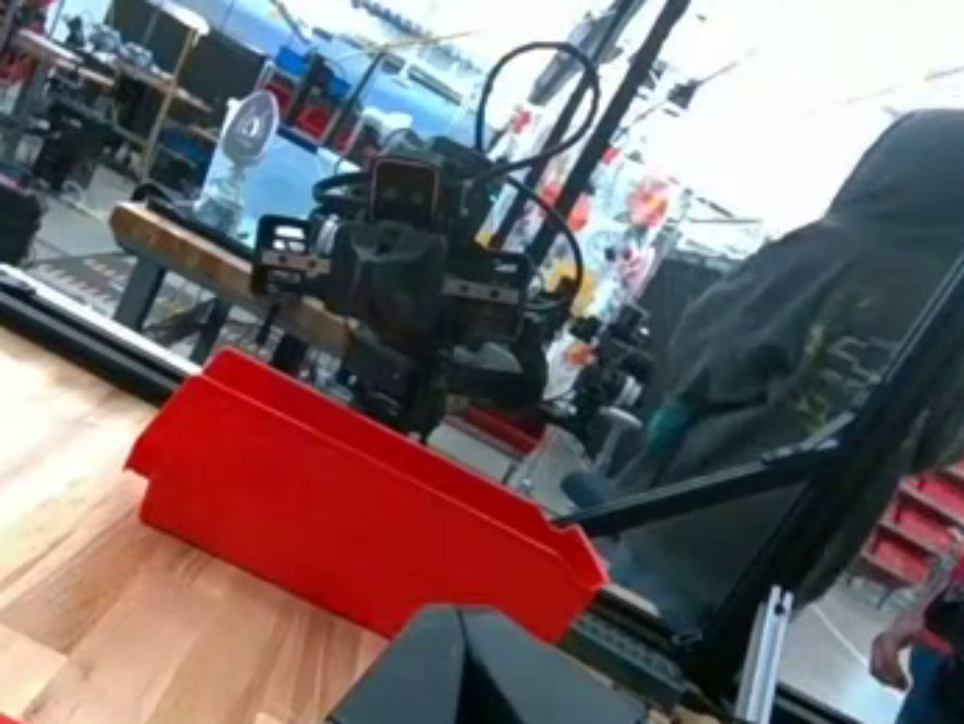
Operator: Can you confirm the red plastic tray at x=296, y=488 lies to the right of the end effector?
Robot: no
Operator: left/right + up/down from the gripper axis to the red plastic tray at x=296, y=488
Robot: You'd move 65 mm to the left and 126 mm down.
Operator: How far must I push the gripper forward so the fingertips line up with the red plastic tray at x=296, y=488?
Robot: Roughly 415 mm ahead of the tips.
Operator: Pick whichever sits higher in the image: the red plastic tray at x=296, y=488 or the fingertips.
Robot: In the image, the red plastic tray at x=296, y=488 appears higher than the fingertips.
